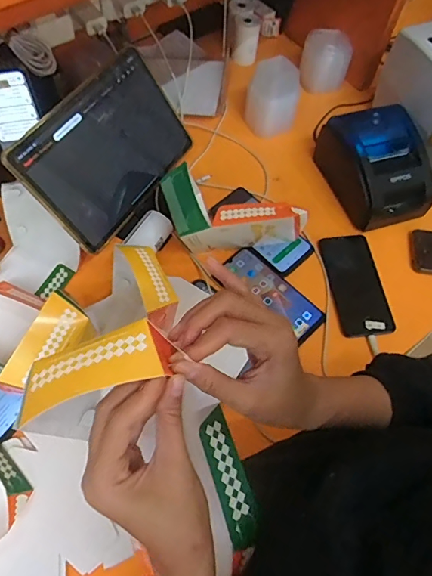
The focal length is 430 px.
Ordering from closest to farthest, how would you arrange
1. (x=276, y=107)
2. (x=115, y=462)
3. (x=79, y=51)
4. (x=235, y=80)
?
(x=115, y=462) < (x=276, y=107) < (x=79, y=51) < (x=235, y=80)

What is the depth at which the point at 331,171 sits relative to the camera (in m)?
0.72

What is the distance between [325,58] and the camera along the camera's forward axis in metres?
0.79

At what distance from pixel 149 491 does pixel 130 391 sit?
0.06 m

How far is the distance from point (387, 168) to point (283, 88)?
0.22m

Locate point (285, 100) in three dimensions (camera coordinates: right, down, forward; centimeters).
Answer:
(11.5, -31.2, 72.5)

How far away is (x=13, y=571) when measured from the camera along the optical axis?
45.9cm

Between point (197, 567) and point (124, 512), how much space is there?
0.187ft

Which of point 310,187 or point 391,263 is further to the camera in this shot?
point 310,187

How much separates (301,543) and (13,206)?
22.36 inches

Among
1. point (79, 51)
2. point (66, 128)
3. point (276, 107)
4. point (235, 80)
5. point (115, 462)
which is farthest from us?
point (235, 80)

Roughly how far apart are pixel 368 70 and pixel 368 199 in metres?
0.40

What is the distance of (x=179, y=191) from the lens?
1.922 ft

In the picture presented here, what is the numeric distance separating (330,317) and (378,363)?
0.626 ft

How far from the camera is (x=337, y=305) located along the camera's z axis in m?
0.63

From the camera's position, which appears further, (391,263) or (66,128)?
(391,263)

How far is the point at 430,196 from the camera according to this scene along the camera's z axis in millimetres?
670

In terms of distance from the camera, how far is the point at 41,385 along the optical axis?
0.938ft

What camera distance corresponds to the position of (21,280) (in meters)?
0.65

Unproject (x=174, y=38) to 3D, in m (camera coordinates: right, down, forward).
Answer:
(-0.087, -0.528, 0.919)

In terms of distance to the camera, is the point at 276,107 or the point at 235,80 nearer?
the point at 276,107

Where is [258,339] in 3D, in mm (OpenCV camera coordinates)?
(28, 34, 282)

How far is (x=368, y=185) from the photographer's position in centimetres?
64.1
